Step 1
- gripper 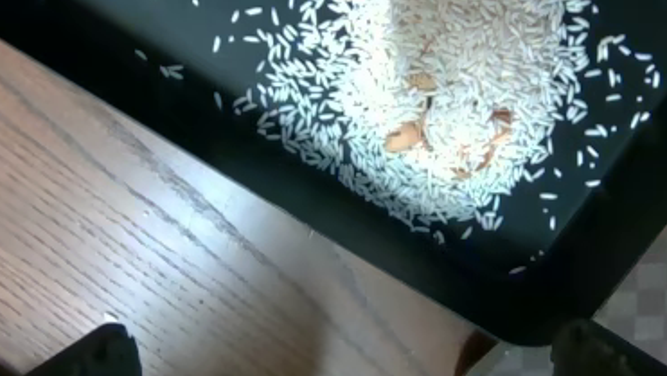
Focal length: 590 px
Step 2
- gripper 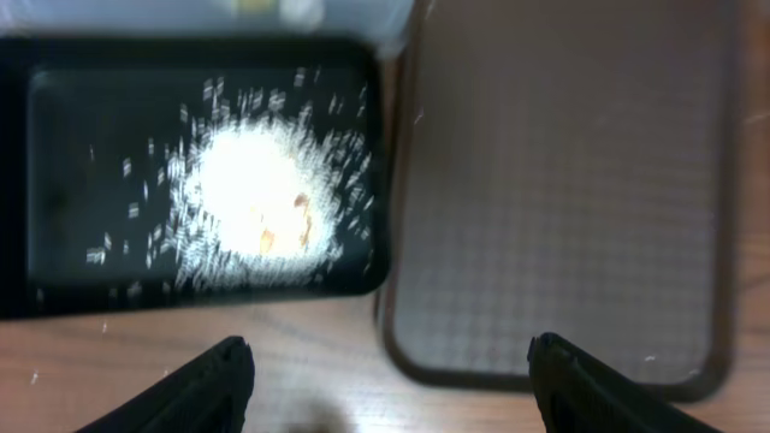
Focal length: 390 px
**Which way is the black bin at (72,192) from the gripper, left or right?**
left

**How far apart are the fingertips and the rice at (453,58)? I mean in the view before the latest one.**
about 16.2 cm

